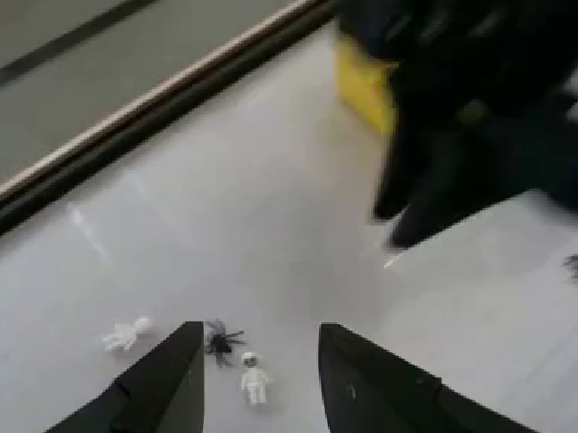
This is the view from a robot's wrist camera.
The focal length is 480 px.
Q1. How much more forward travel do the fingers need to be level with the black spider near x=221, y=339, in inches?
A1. Something like 7.8 inches.

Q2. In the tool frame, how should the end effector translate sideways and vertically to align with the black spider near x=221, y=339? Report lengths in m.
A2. The gripper should go 0.010 metres left and 0.110 metres down.

